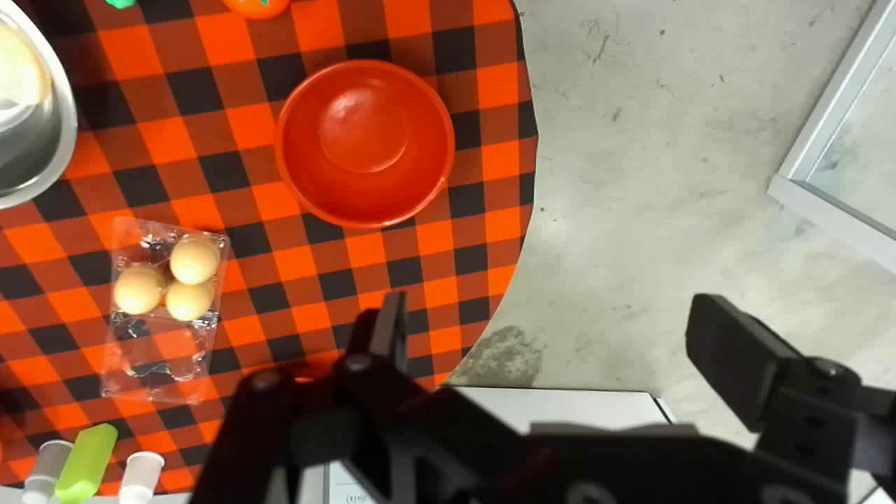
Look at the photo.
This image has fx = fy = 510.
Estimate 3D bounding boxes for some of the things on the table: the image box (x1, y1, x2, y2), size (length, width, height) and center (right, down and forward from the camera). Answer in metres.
red bowl: [275, 60, 454, 228]; [0.154, 0.153, 0.051]; [-0.078, -0.105, 0.489] m

